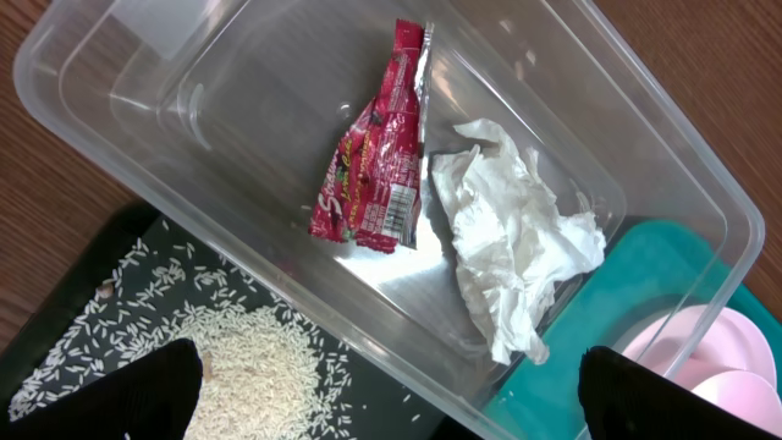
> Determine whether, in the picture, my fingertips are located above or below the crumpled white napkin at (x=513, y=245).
below
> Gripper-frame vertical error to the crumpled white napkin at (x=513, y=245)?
2.2 inches down
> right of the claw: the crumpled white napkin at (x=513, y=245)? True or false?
true
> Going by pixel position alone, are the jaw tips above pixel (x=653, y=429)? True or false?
true
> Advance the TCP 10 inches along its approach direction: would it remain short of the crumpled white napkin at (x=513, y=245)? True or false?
false
